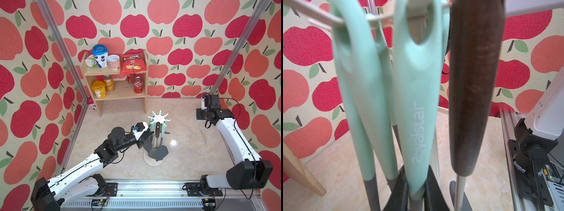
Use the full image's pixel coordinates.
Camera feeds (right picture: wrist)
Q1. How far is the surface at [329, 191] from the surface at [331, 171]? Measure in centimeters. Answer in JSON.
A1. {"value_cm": 7.6}

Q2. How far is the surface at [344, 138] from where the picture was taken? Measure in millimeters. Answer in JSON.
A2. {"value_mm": 561}

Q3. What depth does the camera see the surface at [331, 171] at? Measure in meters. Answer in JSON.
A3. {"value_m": 0.422}

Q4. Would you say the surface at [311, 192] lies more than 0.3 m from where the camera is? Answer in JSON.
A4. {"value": true}

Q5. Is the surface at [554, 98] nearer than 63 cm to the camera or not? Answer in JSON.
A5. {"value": true}

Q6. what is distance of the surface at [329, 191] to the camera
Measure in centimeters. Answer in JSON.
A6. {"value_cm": 36.6}

